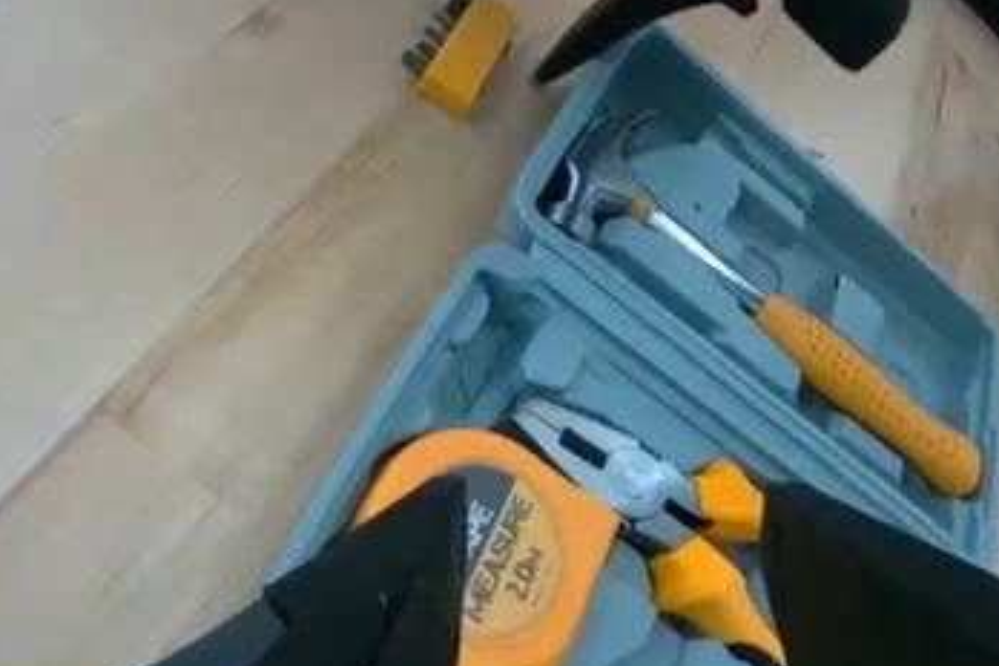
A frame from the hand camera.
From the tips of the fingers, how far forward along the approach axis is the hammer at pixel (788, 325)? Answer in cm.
19.8 cm
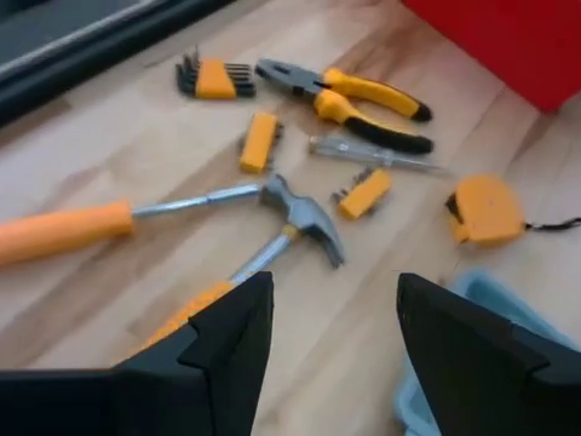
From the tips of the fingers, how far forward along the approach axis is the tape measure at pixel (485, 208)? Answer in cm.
20.1 cm
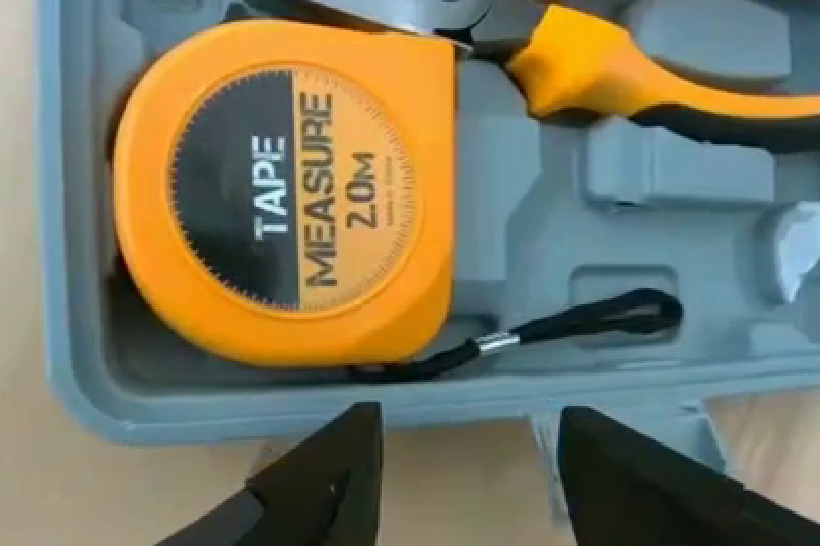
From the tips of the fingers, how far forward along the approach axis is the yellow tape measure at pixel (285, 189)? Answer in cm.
1.4 cm
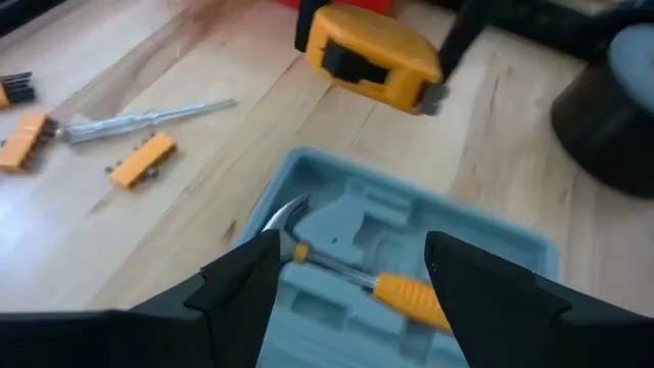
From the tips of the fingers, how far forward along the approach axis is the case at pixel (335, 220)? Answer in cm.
11.1 cm
